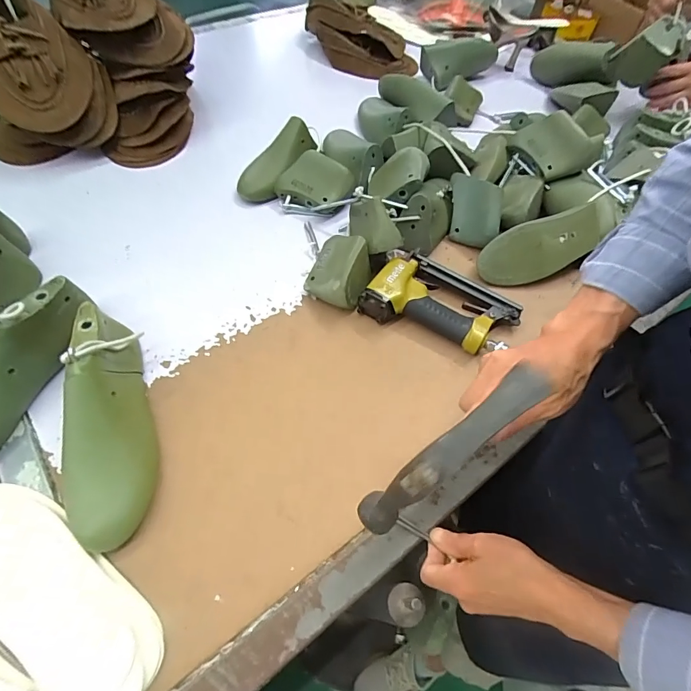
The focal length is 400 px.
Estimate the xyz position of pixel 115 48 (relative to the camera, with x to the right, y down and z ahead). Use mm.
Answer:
(-376, -485, 654)

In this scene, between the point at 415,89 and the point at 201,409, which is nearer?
the point at 201,409

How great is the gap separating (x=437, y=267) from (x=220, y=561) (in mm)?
457

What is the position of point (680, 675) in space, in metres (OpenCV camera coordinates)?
(0.219, 0.216, 0.262)

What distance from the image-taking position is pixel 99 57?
0.658m

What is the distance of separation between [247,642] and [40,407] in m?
0.340

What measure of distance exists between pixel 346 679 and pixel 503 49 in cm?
152.1

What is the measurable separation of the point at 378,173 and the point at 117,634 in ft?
2.193

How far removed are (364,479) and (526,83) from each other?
102.0 centimetres

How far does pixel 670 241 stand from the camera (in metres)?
0.325

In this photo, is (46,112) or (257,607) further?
(46,112)

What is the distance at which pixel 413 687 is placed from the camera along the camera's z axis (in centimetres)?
87.3

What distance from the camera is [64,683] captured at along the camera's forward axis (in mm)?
322

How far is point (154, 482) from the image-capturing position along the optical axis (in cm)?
41.5

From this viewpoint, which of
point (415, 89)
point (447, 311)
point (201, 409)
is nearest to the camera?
point (201, 409)

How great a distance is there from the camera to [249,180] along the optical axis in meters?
0.662

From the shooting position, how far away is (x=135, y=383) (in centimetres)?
46.5

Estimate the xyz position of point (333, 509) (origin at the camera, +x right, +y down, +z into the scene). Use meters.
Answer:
(-0.013, 0.174, 0.426)

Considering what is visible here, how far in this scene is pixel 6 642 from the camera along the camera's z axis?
1.085 ft

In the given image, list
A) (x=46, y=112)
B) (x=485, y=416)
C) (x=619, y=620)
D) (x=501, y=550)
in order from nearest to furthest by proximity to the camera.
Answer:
(x=485, y=416)
(x=619, y=620)
(x=501, y=550)
(x=46, y=112)

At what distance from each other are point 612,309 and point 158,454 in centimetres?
46.0

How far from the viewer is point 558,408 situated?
313 millimetres

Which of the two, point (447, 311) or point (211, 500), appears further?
point (447, 311)
